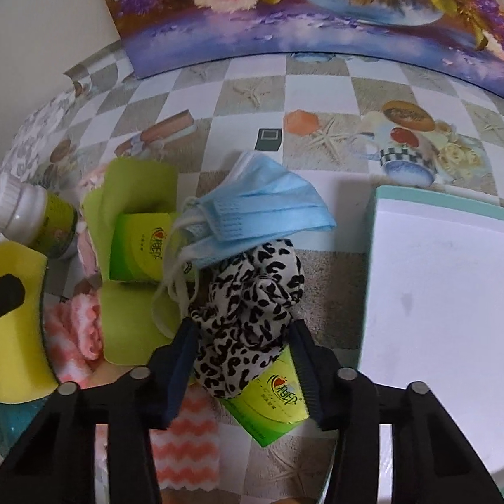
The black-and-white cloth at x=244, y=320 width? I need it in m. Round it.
Around 0.04 metres, I'd say.

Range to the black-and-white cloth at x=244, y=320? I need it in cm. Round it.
Estimated at 11 centimetres.

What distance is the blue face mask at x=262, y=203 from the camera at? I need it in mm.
Depth: 138 millimetres.

